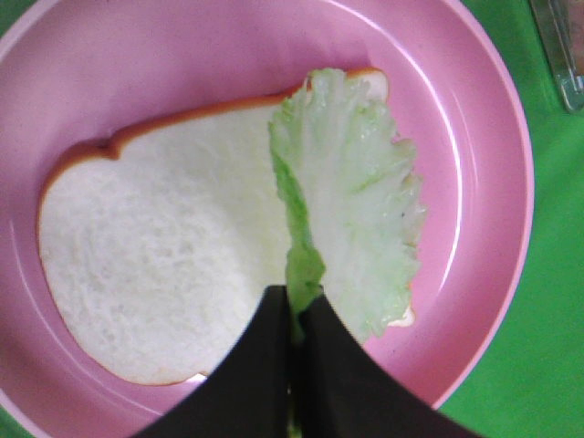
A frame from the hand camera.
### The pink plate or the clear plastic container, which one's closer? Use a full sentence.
Depth-wise, of the clear plastic container and the pink plate, the nearer is the pink plate.

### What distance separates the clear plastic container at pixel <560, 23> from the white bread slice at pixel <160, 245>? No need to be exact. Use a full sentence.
The estimated distance from the white bread slice at pixel <160, 245> to the clear plastic container at pixel <560, 23> is 19 cm.

